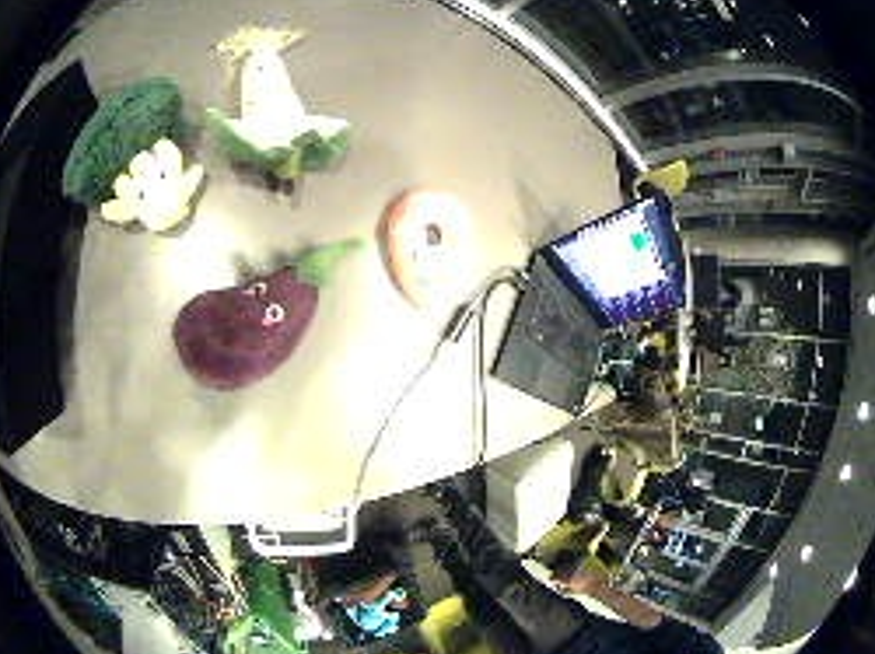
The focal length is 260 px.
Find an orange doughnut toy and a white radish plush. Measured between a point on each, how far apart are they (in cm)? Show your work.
Orange doughnut toy: at (421, 260), depth ≈ 32.2 cm
White radish plush: at (285, 141), depth ≈ 19.5 cm
Difference across the image ≈ 16.0 cm
Depth difference = 32.2 - 19.5 = 12.7 cm
Straight-line distance = √(difference across the image² + depth difference²) = √(16.0² + 12.7²) = 20.4 cm
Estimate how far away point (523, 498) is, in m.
1.10
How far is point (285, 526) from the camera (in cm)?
73.8
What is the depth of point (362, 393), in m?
0.32
